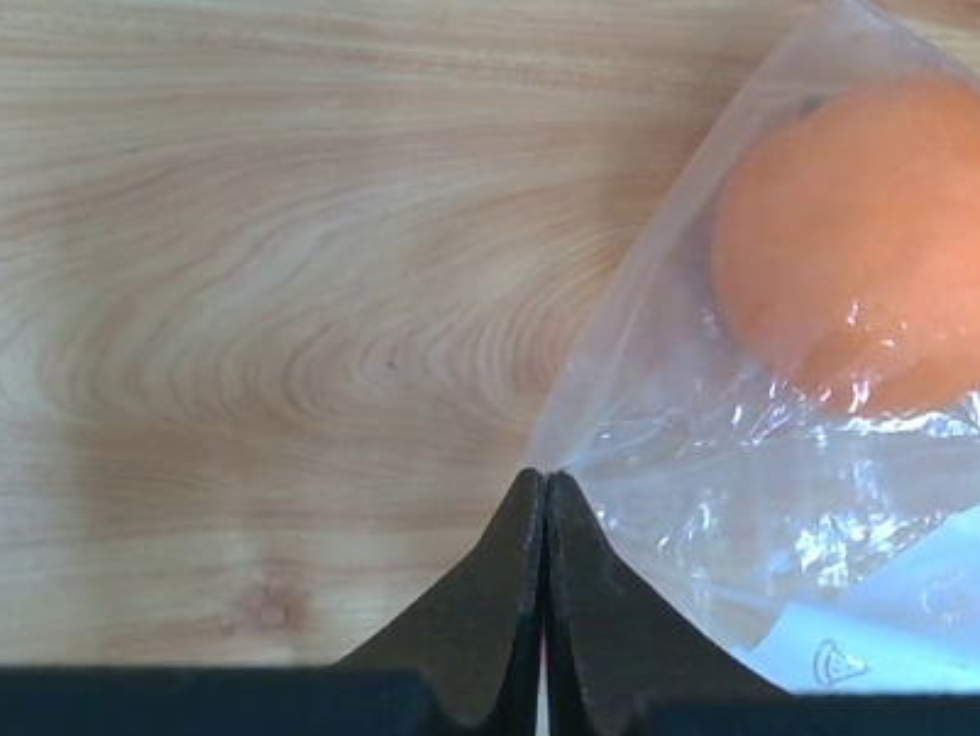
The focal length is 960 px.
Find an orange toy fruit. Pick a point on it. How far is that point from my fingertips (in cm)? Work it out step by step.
Where the fingertips would meet: at (544, 500), depth ≈ 14.9 cm
Orange toy fruit: at (890, 250), depth ≈ 19.1 cm
Forward = object depth − fingertip depth = 19.1 − 14.9 = 4.2 cm
Right of the fingertips ≈ 6.9 cm
Down from the fingertips ≈ -4.4 cm
Straight-line distance = √(forward² + right² + down²) = √(4.2² + 6.9² + (-4.4)²) = 9.2 cm
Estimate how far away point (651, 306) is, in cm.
22.0
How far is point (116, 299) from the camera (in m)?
0.178
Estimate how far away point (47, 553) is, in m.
0.175
